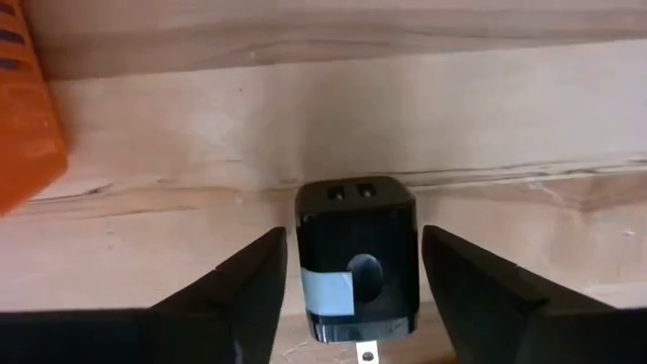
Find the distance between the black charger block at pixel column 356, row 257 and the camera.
Approximately 3 in

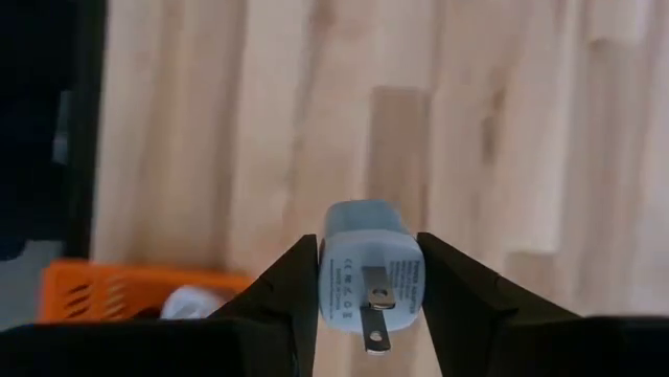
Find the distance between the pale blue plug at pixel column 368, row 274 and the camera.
Approximately 4 in

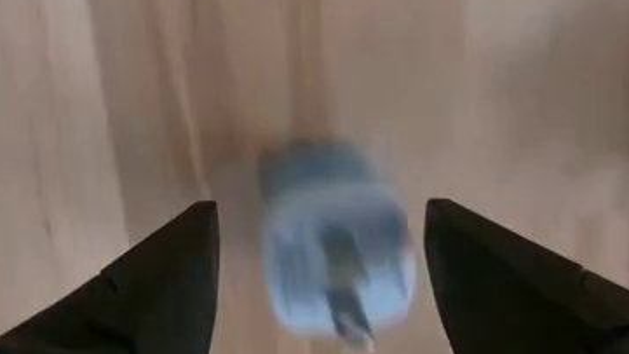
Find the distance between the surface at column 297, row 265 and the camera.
Approximately 5 in

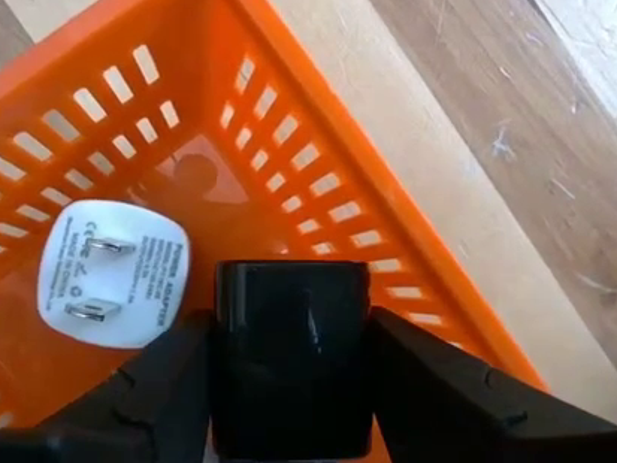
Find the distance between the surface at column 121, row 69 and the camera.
Approximately 4 in

